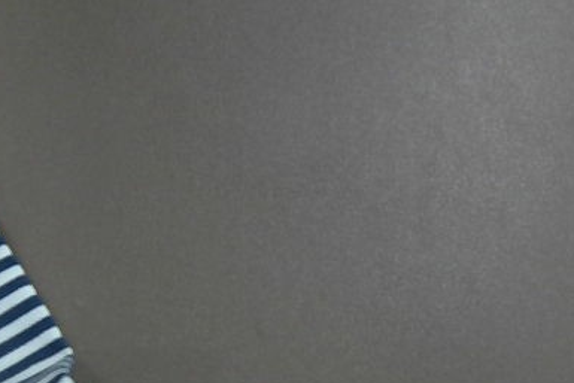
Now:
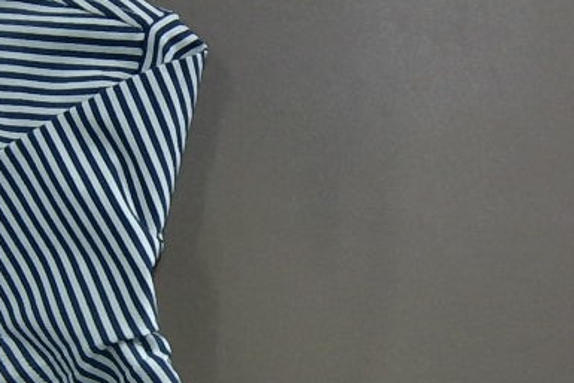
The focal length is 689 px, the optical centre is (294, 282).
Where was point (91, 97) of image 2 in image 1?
out of view
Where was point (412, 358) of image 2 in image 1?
out of view
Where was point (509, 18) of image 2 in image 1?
[507, 195]
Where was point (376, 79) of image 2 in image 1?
[258, 268]
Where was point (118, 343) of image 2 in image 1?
out of view
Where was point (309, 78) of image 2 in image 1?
[139, 249]
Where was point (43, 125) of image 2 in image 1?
out of view
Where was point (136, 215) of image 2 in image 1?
out of view
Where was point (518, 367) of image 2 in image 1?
out of view
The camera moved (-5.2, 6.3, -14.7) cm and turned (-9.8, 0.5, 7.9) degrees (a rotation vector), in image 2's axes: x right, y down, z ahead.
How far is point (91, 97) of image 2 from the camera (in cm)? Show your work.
In image 1: out of view, so can't triangulate
Depth by eye: about 31.1 cm
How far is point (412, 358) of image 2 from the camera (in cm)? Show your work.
In image 1: out of view, so can't triangulate
Depth by eye: about 31.3 cm
